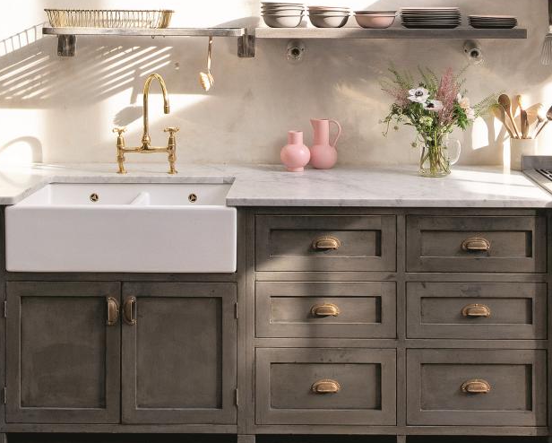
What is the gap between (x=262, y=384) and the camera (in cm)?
356

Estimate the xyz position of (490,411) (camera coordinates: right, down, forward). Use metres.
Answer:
(0.73, 0.65, 3.54)

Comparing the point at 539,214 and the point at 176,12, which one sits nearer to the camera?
the point at 539,214

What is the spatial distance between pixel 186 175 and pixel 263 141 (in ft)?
1.40

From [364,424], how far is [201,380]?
0.58 meters

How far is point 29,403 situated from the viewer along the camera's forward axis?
3597 millimetres

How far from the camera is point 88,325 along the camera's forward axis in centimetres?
355

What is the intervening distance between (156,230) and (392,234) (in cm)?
79

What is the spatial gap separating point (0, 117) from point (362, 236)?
5.45 ft

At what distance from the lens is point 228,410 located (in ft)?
11.7

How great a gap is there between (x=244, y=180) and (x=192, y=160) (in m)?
0.48

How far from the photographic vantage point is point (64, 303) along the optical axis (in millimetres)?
3549

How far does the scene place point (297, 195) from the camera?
3506 millimetres

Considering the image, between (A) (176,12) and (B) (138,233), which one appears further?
(A) (176,12)

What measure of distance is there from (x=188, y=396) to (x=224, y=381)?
0.44ft

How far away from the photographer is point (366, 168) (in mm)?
4159

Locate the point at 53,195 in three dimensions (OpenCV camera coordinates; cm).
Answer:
(-84, -10, 393)

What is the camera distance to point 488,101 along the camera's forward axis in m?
4.15

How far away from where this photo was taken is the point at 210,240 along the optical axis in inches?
136

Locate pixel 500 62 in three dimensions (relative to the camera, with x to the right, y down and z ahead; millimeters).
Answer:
(914, -646, 4128)
